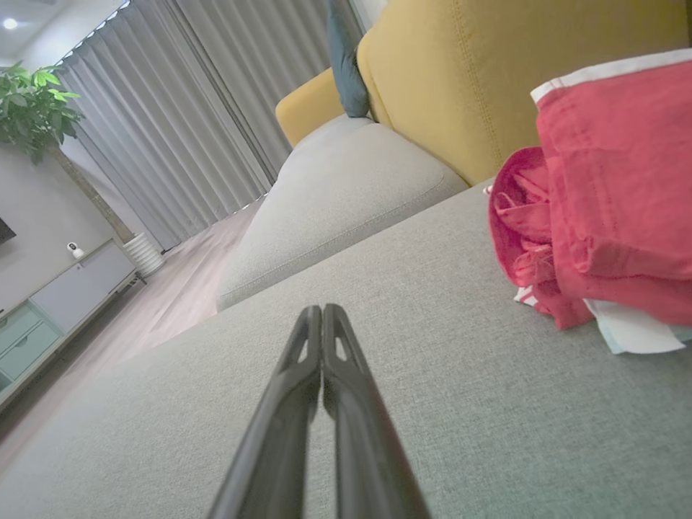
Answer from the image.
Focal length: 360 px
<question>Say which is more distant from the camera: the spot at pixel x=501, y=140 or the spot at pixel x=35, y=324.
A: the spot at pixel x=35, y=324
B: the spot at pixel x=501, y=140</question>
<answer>A: the spot at pixel x=35, y=324</answer>
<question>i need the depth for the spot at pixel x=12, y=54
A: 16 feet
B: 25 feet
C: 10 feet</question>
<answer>C: 10 feet</answer>
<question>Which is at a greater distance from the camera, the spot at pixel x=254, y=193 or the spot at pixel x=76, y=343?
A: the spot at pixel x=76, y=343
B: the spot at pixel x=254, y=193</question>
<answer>B: the spot at pixel x=254, y=193</answer>
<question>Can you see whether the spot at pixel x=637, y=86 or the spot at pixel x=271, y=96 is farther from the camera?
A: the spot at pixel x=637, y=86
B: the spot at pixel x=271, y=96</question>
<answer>B: the spot at pixel x=271, y=96</answer>
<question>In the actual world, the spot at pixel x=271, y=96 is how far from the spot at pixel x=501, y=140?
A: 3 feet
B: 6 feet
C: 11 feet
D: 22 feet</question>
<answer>C: 11 feet</answer>
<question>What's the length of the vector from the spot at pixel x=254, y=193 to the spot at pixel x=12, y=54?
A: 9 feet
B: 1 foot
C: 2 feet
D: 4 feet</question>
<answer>A: 9 feet</answer>
